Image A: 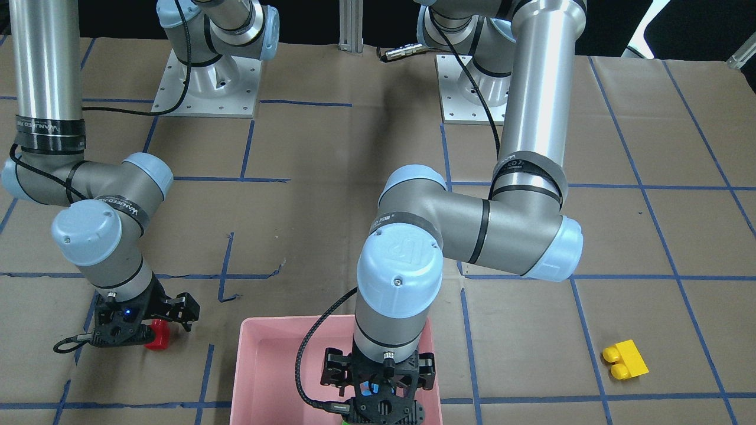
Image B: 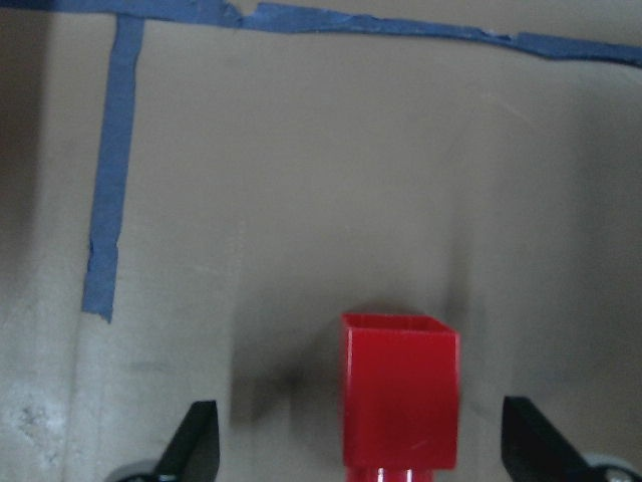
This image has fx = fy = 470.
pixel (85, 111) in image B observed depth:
15.9 centimeters
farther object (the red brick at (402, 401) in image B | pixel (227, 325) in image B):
pixel (227, 325) in image B
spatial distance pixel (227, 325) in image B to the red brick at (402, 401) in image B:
6.5 centimeters
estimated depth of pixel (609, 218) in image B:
16.4 centimeters
